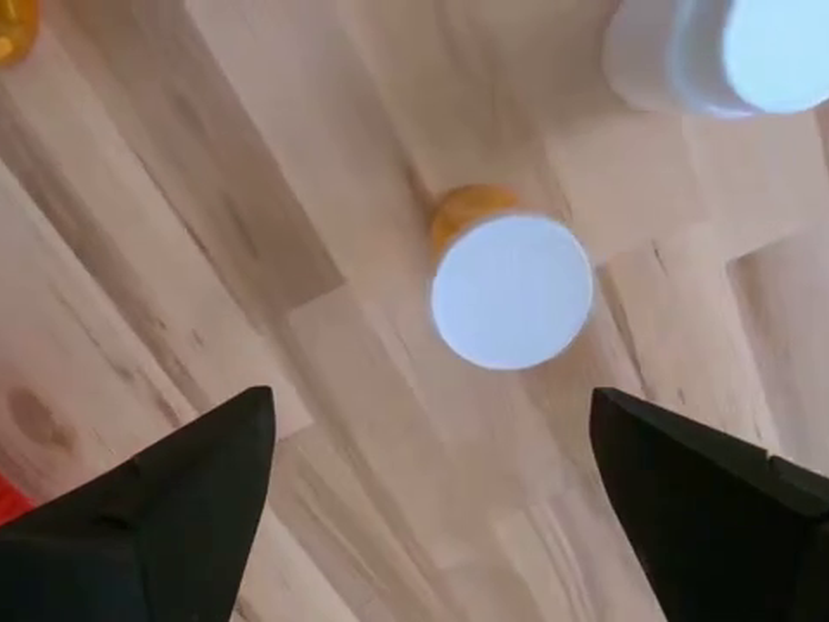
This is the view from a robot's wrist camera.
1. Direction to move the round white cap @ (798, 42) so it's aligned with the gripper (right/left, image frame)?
left
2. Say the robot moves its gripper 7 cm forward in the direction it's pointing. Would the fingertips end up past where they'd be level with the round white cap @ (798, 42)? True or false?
true
